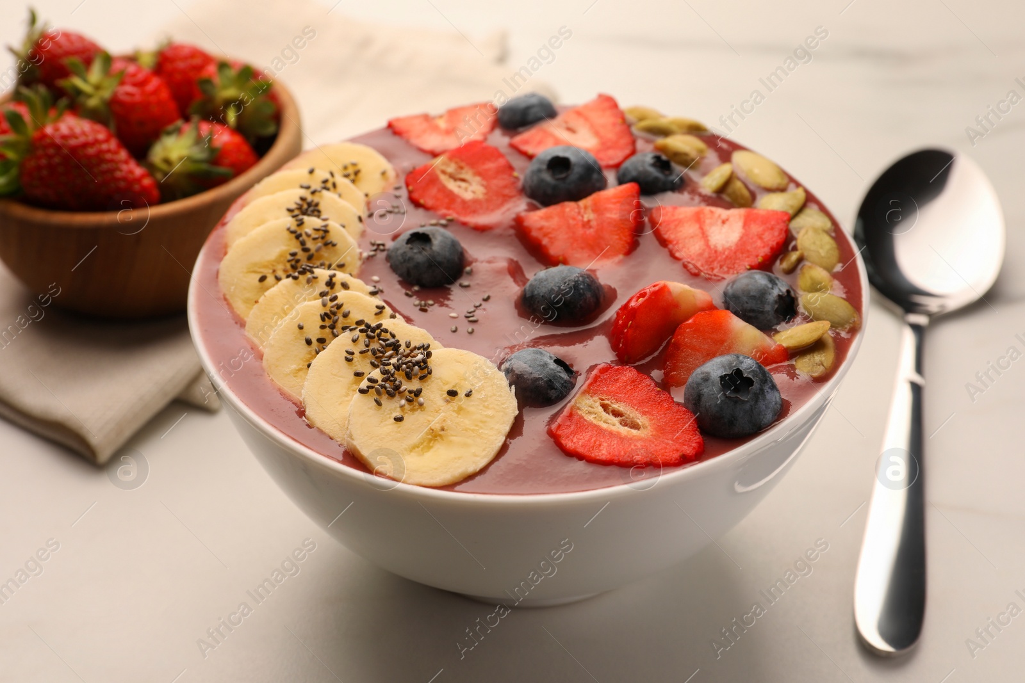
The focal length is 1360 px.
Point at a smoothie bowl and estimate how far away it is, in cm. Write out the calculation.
Location: (527, 341)
Endpoints: (199, 346), (860, 336)
Size in pixels = sqrt((860 - 199)**2 + (346 - 336)**2) = 661 px
Actual size ~ 13.4 cm
Depth = focal length * actual size / size in pixels = 1360 * 13.4 / 661 = 27.6 cm
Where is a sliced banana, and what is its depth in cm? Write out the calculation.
Location: (434, 424)
Endpoints: (350, 450), (512, 393)
Size in pixels = sqrt((512 - 350)**2 + (450 - 393)**2) = 172 px
Actual size ~ 3.2 cm
Depth = focal length * actual size / size in pixels = 1360 * 3.2 / 172 = 25.3 cm
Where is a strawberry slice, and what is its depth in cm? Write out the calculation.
Location: (626, 423)
Endpoints: (563, 411), (702, 440)
Size in pixels = sqrt((702 - 563)**2 + (440 - 411)**2) = 142 px
Actual size ~ 2.7 cm
Depth = focal length * actual size / size in pixels = 1360 * 2.7 / 142 = 25.9 cm
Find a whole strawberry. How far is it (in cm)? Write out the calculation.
Location: (122, 99)
Endpoints: (68, 66), (166, 126)
Size in pixels = sqrt((166 - 68)**2 + (126 - 66)**2) = 115 px
Actual size ~ 3.3 cm
Depth = focal length * actual size / size in pixels = 1360 * 3.3 / 115 = 39.0 cm
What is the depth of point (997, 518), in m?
0.322
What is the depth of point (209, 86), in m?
0.399
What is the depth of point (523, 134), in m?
0.345
